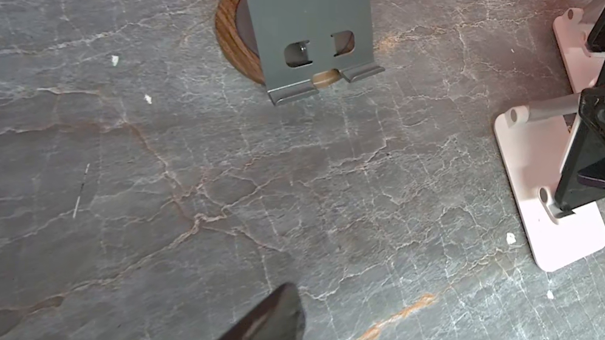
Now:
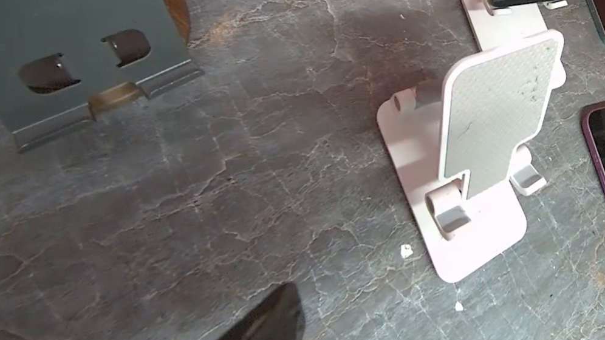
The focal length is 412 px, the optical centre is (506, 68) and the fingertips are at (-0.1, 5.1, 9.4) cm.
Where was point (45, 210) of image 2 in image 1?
[271, 153]
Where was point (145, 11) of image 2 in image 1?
[359, 19]
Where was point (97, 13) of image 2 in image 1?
[334, 16]
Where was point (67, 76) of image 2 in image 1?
[306, 57]
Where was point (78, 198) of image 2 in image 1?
[291, 148]
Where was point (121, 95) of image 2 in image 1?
[324, 78]
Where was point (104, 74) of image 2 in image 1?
[325, 60]
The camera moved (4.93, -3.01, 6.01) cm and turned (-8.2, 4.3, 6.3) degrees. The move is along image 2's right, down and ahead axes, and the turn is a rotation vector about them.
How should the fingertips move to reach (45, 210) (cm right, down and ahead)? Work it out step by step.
Match in image 1: (271, 153)
Lens distortion: small
With the camera's turn undone = (271, 153) rotated by (8.2, -4.3, -6.3) degrees = (242, 123)
Disparity in x = 242 - 45 = 197 px
Pixels from centre = 242 - 506 = -264 px
Depth = (focal length * move right - pixels from centre * move ahead) / disparity = (412 * 4.93 - (-264) * 6.01) / 197 = (2031.16 - (-1586.64)) / 197 = 3617.8 / 197 = 18.4 cm
Right of the camera ≈ -20.7 cm
Down from the camera ≈ 6.0 cm
Offset = (right, down, depth) - fingertips = (-20.7, 6.0, 18.4) - (-0.1, 5.1, 9.4) = (-20.6, 0.9, 9.0) cm
Would the fingertips close on that exact spot? no
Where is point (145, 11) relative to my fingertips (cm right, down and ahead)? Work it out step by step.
Match in image 1: (359, 19)
Lens distortion: small
With the camera's turn undone = (359, 19) rotated by (8.2, -4.3, -6.3) degrees = (311, -25)
Disparity in x = 311 - 145 = 166 px
Pixels from centre = 311 - 506 = -195 px
Depth = (focal length * move right - pixels from centre * move ahead) / disparity = (412 * 4.93 - (-195) * 6.01) / 166 = (2031.16 - (-1171.95)) / 166 = 3203.11 / 166 = 19.3 cm
Right of the camera ≈ -17.0 cm
Down from the camera ≈ -2.5 cm
Offset = (right, down, depth) - fingertips = (-17.0, -2.5, 19.3) - (-0.1, 5.1, 9.4) = (-16.9, -7.6, 9.9) cm
Would the fingertips close on that exact spot? no
